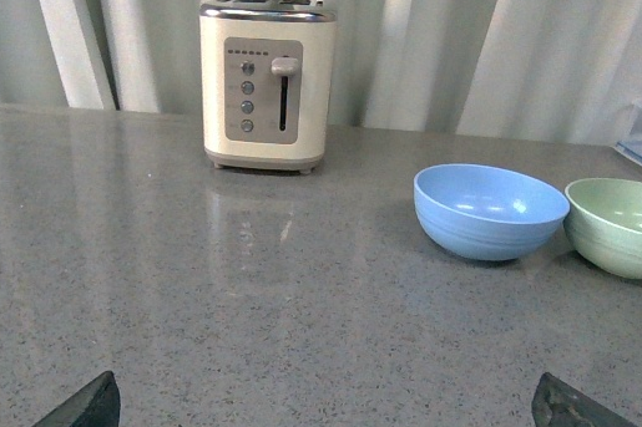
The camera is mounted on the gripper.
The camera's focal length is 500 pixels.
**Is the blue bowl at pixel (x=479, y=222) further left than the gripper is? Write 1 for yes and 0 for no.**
0

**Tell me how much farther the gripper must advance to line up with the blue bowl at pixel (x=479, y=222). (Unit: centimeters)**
Still 28.8 centimeters.

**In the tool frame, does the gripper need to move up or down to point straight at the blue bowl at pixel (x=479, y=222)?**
It's down.

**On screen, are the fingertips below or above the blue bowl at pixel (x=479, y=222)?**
The fingertips appear below the blue bowl at pixel (x=479, y=222) in the image.

